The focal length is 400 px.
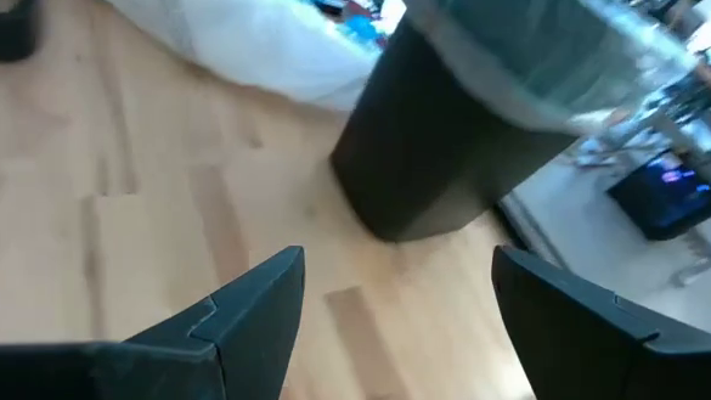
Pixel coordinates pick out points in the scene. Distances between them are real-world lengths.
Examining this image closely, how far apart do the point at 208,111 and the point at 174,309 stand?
0.23 metres

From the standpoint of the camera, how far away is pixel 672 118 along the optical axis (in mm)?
2753

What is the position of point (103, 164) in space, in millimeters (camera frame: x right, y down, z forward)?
(-216, -30, 341)

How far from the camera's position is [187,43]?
0.45 metres

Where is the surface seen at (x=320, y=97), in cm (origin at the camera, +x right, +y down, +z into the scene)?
(-4.4, -13.0, 49.9)

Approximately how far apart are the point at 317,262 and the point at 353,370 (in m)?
0.10

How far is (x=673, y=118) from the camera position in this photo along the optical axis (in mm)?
2751

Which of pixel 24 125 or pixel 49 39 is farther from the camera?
pixel 49 39

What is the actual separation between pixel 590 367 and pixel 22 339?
1.013ft

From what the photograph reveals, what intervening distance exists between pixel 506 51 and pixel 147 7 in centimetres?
39.9

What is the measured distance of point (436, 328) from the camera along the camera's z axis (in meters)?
0.40

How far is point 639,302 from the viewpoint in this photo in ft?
7.00

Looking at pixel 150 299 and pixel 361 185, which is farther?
pixel 361 185

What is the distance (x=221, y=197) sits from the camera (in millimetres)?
375

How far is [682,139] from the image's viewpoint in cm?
260.8

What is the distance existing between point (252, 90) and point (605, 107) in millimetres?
381

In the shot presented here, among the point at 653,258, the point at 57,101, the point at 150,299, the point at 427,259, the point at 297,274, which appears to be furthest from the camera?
the point at 653,258

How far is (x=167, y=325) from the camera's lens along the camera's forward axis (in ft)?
0.21

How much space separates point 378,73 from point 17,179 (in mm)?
311

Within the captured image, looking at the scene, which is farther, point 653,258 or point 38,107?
point 653,258

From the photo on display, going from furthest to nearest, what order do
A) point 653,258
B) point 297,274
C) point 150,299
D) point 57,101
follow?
point 653,258, point 57,101, point 150,299, point 297,274

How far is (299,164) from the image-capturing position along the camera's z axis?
0.45 m

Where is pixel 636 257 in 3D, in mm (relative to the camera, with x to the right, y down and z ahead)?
(1789, 364, 2436)
